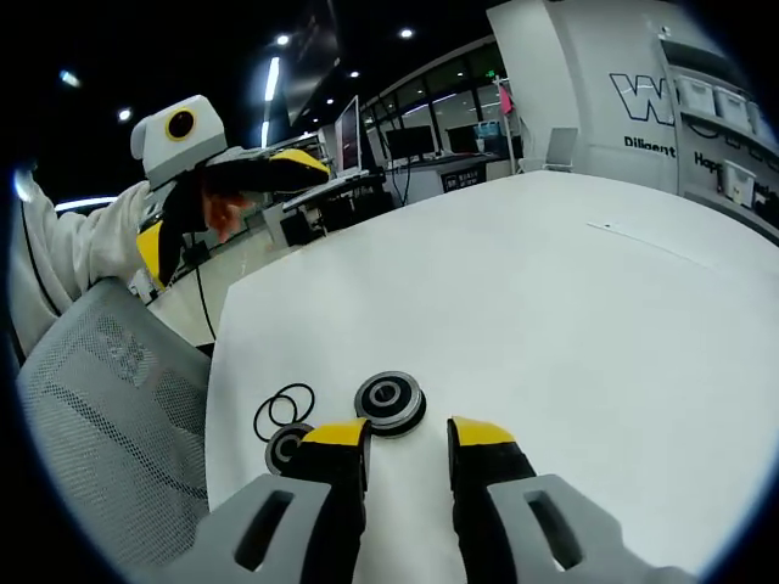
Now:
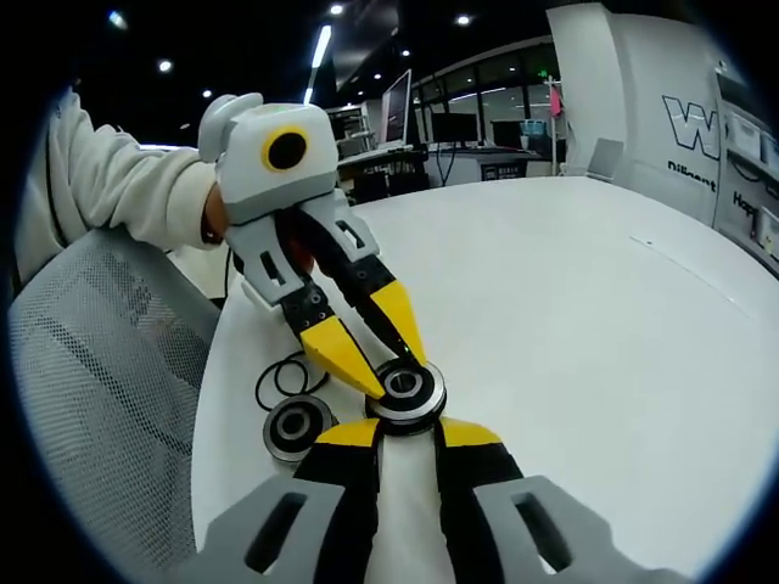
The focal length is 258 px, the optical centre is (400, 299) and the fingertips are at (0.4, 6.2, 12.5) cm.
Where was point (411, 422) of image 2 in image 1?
[392, 427]
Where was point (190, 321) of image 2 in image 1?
[183, 372]
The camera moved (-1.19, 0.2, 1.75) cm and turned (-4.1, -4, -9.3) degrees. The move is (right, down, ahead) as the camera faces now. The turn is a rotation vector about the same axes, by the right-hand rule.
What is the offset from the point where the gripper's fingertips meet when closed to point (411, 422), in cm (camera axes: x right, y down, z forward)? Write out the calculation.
Match in image 1: (392, 427)
Lens distortion: too large to triangulate
Depth by eye ≈ 11.4 cm
Right of the camera ≈ 0.5 cm
Down from the camera ≈ 6.0 cm
Offset = (right, down, depth) - fingertips = (0.5, 6.0, 11.4) - (0.4, 6.2, 12.5) = (0.1, -0.2, -1.1) cm
Between the fingers? yes
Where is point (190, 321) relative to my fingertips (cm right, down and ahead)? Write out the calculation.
Match in image 1: (183, 372)
Lens distortion: too large to triangulate
Depth by eye ≈ 22.0 cm
Right of the camera ≈ -23.9 cm
Down from the camera ≈ 2.6 cm
Offset = (right, down, depth) - fingertips = (-23.9, 2.6, 22.0) - (0.4, 6.2, 12.5) = (-24.3, -3.6, 9.5) cm
Between the fingers? no
